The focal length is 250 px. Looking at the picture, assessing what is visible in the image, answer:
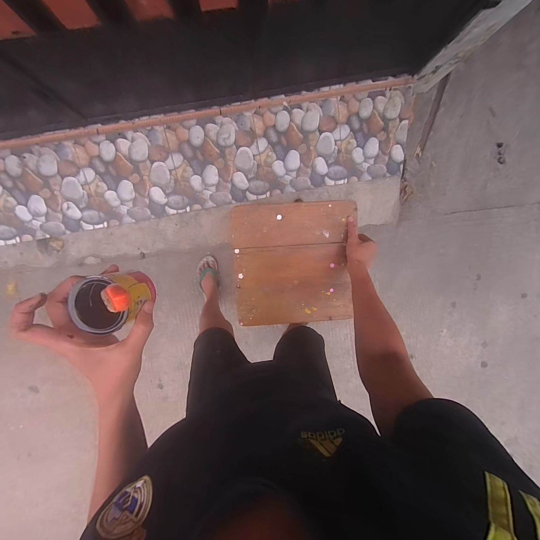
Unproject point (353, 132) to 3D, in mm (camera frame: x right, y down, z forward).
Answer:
(408, -669, 1222)

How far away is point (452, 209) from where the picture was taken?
1.440 metres

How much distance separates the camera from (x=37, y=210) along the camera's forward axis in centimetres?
117.1

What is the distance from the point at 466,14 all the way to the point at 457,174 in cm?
82.7

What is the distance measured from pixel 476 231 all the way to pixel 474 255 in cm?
13.7

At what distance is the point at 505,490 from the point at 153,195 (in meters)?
1.356

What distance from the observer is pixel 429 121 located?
1393mm

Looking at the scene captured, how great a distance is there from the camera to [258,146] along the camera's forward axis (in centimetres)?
118.5

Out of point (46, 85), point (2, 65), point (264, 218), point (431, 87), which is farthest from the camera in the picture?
point (431, 87)

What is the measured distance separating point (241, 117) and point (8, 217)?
1.164 m

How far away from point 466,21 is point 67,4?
1.203 m

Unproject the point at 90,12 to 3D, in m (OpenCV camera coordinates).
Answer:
(-0.427, -0.611, 0.598)

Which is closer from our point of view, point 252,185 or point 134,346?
point 134,346

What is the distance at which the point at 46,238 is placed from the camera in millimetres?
1223

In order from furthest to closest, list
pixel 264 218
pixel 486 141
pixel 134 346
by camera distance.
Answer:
pixel 486 141
pixel 264 218
pixel 134 346

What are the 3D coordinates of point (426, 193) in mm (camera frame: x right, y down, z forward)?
(916, -447, 1479)

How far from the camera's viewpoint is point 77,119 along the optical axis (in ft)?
3.424

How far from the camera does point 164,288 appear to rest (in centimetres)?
132.2

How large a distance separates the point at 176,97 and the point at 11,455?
198.9cm

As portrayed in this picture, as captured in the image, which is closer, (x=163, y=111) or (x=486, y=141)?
(x=163, y=111)

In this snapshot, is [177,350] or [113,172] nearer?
[113,172]

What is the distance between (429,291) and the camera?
4.659ft

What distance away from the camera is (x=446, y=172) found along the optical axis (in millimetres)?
1482
